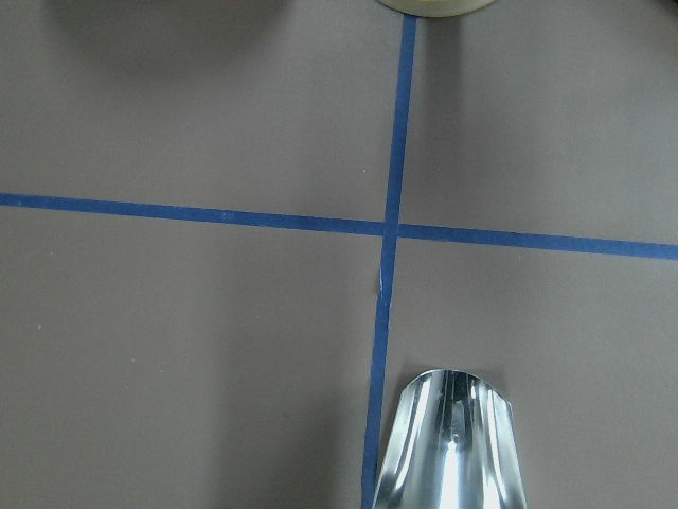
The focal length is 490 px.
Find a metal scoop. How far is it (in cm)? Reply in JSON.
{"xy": [450, 458], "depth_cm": 31.9}
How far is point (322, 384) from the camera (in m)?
0.35
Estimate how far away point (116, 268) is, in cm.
36.9
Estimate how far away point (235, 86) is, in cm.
36.8
